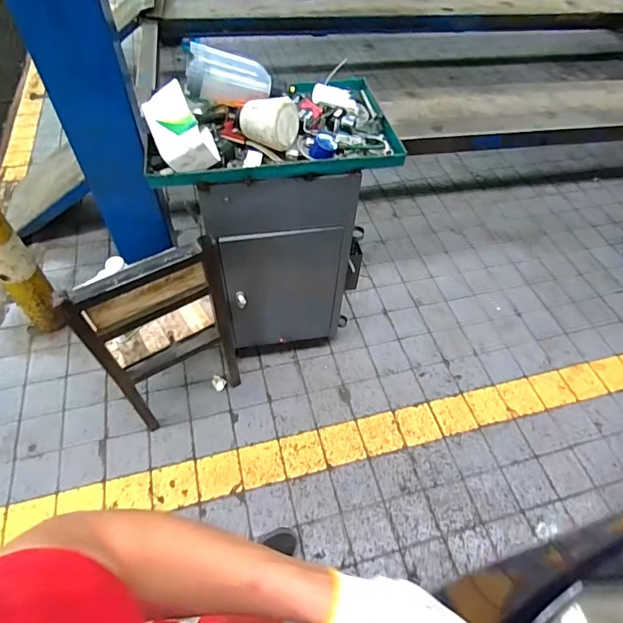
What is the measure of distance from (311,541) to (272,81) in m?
1.442

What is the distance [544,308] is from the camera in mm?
2064

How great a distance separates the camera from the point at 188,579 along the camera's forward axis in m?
0.351

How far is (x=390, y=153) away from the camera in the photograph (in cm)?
116.1

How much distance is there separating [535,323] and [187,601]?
204.0cm

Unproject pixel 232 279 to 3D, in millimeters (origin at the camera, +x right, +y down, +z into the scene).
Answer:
(-260, -104, 1402)

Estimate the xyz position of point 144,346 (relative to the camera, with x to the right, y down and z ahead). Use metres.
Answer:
(-0.536, 0.113, 1.374)

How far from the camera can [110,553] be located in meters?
0.334

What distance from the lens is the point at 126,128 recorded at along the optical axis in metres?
1.316

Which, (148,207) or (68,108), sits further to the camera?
(148,207)

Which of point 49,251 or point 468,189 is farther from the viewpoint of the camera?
point 468,189

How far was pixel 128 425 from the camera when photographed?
5.491 ft

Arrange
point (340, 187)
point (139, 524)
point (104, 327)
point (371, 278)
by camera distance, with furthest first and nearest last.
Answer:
1. point (371, 278)
2. point (340, 187)
3. point (104, 327)
4. point (139, 524)

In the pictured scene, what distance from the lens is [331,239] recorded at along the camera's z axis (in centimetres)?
137.7

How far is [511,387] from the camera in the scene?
181.0 cm

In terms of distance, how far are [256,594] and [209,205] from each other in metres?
0.990

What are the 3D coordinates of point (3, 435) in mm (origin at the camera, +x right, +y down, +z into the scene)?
(-1178, 475, 1633)

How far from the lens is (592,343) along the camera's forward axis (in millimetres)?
1962

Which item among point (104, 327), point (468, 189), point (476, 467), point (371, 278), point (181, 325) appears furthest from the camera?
point (468, 189)

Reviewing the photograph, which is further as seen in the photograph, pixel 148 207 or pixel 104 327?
pixel 148 207

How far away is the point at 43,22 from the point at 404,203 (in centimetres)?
192.1

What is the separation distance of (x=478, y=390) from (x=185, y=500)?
1.224 metres

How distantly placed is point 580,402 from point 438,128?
1.430 m
